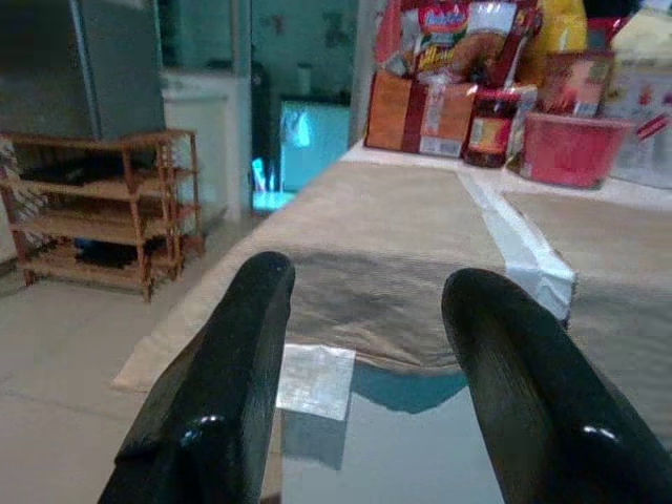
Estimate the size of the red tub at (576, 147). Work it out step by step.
Real span ≈ 8.3 cm
Endpoints: (573, 187), (579, 118)
Span in the image = √((579 − 573)² + (187 − 118)²) = 69 px
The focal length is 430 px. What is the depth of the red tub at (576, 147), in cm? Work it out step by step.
Distance = focal length × real span / span in the image = 430 × 8.3 / 69 = 51.7 cm
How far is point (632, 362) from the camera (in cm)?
28.7
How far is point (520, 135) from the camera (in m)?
0.639
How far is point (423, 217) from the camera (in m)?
0.368
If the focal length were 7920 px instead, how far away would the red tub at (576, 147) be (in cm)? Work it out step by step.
Distance = focal length × real span / span in the image = 7920 × 8.3 / 69 = 952.7 cm
